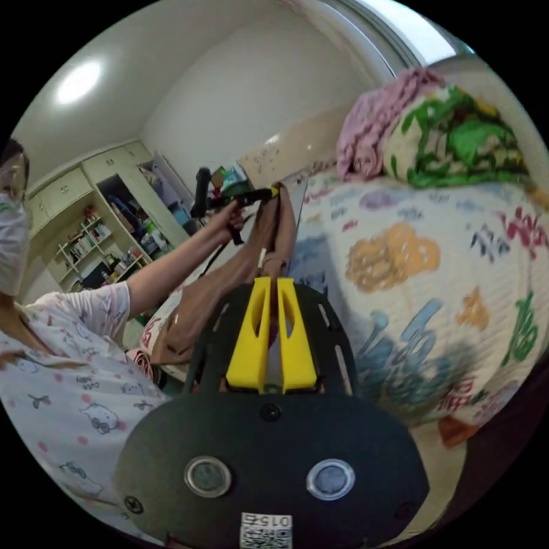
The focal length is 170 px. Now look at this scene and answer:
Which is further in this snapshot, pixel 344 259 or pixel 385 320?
pixel 344 259

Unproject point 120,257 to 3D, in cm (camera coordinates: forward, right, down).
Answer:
(240.2, -288.2, -36.0)

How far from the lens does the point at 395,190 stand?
1.757 ft

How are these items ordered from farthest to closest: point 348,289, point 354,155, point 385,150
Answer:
point 354,155
point 385,150
point 348,289

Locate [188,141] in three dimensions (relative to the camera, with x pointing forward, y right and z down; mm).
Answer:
(2516, -1644, -2621)

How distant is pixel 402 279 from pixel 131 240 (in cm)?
353.7

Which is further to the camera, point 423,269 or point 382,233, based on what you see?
point 382,233

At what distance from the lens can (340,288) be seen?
0.353 m

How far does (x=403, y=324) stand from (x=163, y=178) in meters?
4.555

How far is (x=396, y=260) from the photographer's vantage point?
1.021 ft

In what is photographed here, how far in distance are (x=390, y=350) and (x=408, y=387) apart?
6.3 centimetres

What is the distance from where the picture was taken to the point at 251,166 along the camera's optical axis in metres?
2.632

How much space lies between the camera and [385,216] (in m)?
0.445

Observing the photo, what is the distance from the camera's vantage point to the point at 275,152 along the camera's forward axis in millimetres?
2394

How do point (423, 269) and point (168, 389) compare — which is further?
point (168, 389)

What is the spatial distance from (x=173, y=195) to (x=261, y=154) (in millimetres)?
2246

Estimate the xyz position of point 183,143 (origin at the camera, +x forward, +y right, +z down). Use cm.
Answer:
(255.0, -178.7, -264.2)

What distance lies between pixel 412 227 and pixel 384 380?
0.366 m

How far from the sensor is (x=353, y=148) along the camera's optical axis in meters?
0.804

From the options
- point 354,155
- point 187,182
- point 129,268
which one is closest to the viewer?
point 354,155

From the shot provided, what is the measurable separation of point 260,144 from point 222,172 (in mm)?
859

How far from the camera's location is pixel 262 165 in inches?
101.45

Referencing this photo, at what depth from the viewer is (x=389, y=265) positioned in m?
0.314
